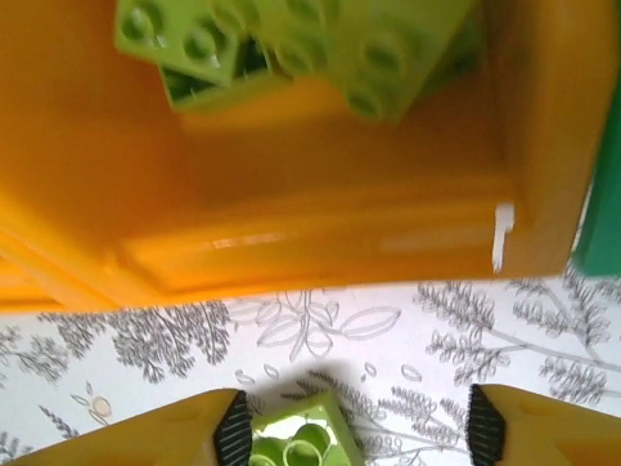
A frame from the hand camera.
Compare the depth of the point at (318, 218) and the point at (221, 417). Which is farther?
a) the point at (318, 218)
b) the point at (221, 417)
a
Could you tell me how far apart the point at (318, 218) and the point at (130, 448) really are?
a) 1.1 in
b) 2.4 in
b
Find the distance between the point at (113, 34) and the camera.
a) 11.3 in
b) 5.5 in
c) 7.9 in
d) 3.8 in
b
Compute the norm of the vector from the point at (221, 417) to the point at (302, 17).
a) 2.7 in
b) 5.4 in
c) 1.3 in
a
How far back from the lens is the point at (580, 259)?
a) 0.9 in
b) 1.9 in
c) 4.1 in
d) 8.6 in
c
